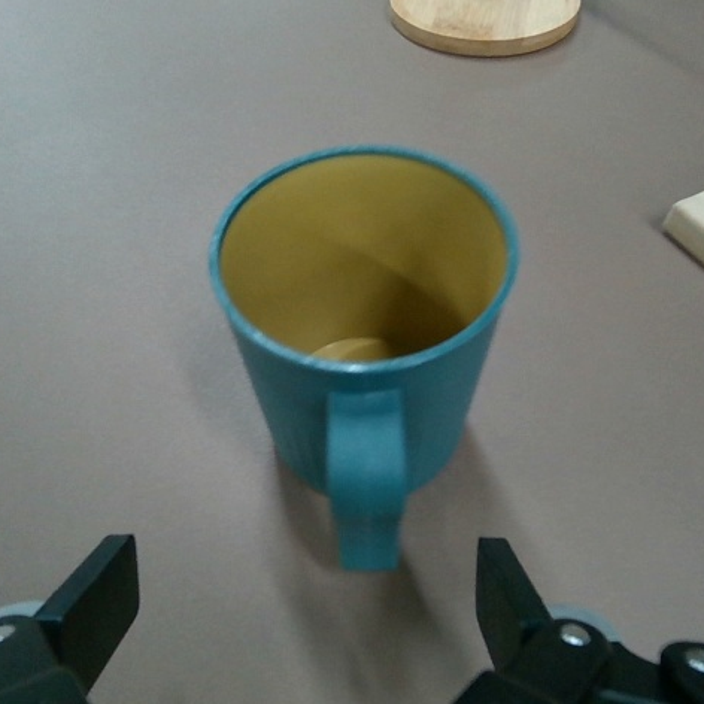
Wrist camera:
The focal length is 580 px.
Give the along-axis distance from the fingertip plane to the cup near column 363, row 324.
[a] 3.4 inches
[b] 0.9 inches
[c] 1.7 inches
a
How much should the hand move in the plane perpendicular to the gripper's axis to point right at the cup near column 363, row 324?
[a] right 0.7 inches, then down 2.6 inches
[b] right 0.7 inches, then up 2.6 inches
b
